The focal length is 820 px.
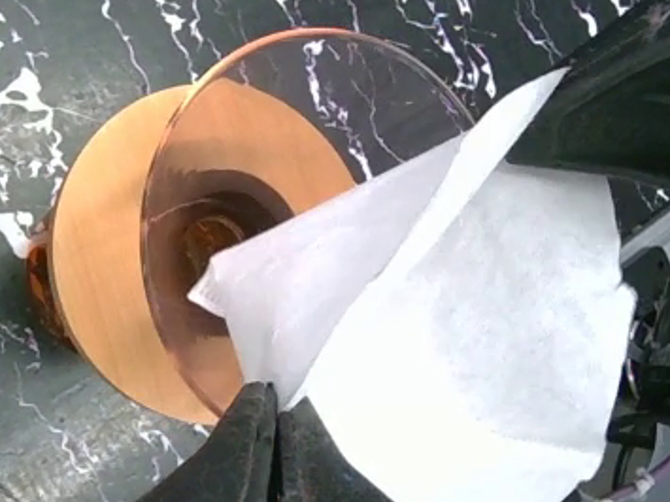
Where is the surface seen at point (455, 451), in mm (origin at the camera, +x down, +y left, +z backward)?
(41, -24, -166)

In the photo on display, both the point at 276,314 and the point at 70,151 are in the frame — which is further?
the point at 70,151

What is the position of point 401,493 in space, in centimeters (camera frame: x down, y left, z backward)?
(4.6, -1.2, -15.4)

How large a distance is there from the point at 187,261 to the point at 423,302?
122 mm

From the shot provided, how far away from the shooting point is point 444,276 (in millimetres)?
176

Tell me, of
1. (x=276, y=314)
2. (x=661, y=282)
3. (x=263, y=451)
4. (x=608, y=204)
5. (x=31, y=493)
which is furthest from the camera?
(x=661, y=282)

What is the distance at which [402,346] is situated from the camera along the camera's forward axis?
168mm

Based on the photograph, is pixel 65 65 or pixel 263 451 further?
pixel 65 65

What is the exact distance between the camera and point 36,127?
0.395 meters

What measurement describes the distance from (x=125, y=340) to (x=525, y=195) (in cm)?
14.2

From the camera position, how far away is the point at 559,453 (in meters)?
0.177

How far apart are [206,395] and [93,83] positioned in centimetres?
22.0

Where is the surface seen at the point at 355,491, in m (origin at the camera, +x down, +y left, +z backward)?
(0.029, -0.002, -0.096)

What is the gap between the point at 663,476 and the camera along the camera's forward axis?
0.587 meters

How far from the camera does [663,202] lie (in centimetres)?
61.3

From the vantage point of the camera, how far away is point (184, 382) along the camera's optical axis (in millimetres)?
273

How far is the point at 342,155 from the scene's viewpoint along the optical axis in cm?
27.0

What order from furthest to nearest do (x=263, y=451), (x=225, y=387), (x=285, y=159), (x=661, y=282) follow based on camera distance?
(x=661, y=282)
(x=285, y=159)
(x=225, y=387)
(x=263, y=451)

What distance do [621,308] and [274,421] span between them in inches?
3.80

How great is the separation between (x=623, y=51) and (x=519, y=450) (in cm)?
8.6

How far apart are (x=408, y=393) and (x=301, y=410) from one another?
0.132ft

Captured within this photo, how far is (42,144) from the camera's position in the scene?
15.56 inches

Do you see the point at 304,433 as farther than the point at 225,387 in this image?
No
